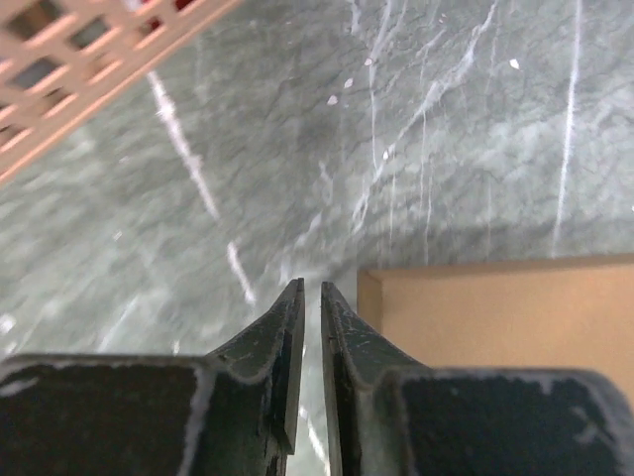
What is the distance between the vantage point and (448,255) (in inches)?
7.75

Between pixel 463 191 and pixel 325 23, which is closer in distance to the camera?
pixel 325 23

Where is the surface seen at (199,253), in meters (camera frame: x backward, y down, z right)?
(-0.176, 0.006, -0.053)

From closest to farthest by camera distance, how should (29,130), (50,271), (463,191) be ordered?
(29,130), (50,271), (463,191)

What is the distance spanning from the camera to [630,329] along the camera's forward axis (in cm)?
18.8

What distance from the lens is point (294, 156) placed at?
0.177 m

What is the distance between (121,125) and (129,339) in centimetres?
9.5

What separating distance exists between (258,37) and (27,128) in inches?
3.80

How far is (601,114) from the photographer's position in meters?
0.200

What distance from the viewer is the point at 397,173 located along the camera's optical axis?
18.6cm

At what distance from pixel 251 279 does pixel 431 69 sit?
0.130 m

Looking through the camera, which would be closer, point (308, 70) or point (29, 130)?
point (29, 130)

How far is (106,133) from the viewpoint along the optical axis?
162mm

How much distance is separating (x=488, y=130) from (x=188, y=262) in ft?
0.517

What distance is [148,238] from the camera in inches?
6.74

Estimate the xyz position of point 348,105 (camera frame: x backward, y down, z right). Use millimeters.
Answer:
(-177, -62, 15)

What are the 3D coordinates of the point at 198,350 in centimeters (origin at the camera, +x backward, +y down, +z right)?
(-18.3, 5.2, -5.5)

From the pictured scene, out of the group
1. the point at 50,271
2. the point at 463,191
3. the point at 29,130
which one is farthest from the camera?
the point at 463,191

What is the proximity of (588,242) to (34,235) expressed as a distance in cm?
27.3

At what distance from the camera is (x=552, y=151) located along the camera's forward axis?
198 mm

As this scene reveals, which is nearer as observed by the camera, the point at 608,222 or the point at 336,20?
the point at 336,20

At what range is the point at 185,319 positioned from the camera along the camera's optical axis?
0.179m

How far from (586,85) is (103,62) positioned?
8.78 inches
